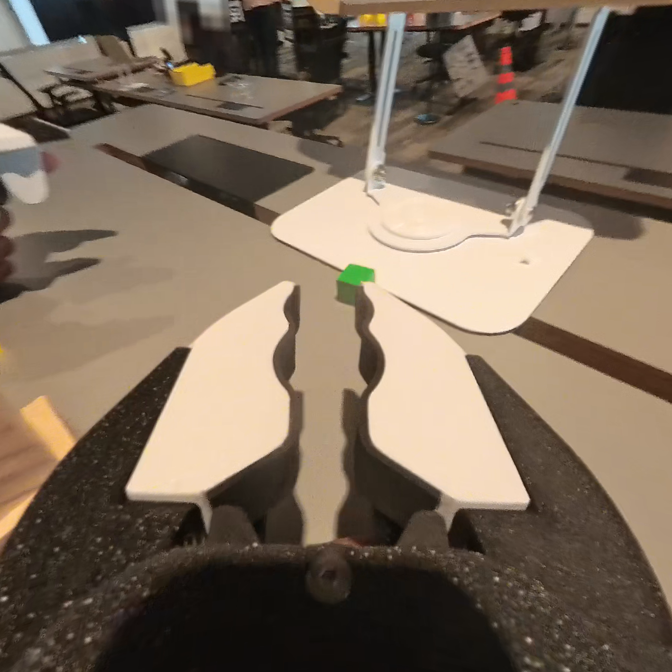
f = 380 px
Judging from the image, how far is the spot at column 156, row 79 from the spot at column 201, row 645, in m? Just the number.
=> 4.22
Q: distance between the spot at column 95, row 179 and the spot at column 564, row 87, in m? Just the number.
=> 5.31
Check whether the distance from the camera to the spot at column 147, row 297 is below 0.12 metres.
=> No
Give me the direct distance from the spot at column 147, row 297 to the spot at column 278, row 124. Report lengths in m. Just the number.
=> 3.97
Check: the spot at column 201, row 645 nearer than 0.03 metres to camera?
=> No
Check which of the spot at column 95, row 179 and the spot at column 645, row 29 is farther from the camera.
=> spot at column 645, row 29
